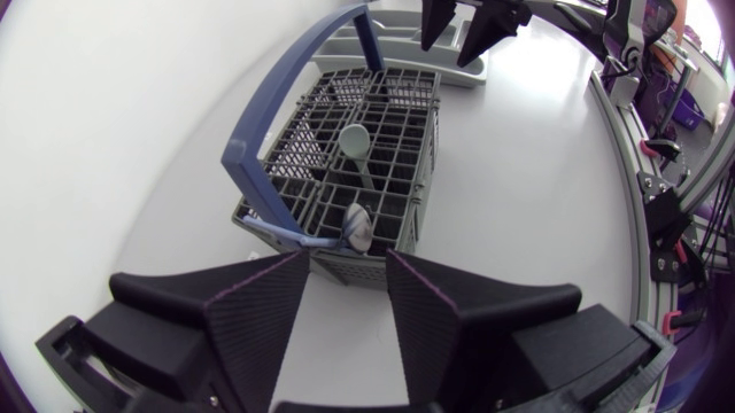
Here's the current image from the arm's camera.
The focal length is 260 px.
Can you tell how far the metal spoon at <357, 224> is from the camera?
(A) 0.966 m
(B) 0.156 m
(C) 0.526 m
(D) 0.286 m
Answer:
(B)
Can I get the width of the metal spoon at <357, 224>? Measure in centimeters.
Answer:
1.9 cm
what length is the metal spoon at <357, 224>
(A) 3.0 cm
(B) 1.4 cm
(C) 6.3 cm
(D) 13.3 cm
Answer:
(A)
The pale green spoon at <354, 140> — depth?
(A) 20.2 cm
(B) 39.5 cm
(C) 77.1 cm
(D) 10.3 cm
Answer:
(A)
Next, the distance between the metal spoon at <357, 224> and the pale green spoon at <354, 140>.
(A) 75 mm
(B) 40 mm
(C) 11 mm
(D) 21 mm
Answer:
(A)
